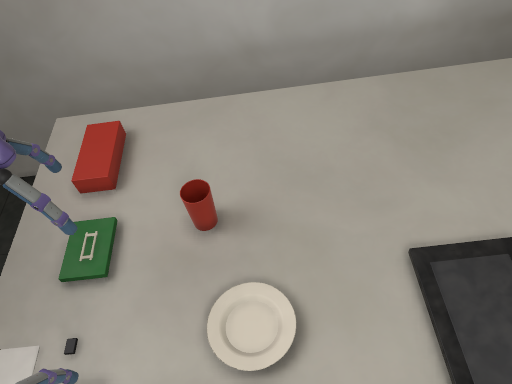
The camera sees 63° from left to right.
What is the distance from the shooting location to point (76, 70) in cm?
181.9

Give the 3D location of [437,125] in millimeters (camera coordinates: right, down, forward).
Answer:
(497, -182, 1145)

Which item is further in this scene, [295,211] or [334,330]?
[295,211]

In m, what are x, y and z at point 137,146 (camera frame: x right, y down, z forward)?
(-0.349, -0.134, 1.231)

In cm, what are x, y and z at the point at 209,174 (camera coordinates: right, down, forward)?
(-12.6, -4.7, 112.9)

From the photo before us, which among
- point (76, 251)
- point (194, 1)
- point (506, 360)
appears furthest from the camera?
point (194, 1)

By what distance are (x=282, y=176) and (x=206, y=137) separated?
27.5 centimetres

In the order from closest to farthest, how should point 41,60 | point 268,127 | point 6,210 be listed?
point 268,127
point 41,60
point 6,210

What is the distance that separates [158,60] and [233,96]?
0.651 m

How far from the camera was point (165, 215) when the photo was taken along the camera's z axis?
3.476 ft

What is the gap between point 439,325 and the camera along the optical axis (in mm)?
791

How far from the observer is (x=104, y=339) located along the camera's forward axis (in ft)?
2.868

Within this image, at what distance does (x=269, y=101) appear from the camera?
4.231 ft

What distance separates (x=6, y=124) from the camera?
2026 mm

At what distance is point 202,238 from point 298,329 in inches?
12.41

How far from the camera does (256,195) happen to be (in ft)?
3.497

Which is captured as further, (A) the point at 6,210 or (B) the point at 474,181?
(A) the point at 6,210

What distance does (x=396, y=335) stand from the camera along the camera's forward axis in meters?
0.811

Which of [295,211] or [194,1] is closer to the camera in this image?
[295,211]

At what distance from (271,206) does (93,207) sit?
0.472 meters

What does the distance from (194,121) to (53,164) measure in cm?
57.0

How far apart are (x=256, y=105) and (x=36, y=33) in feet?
3.391

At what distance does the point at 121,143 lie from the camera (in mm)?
1219
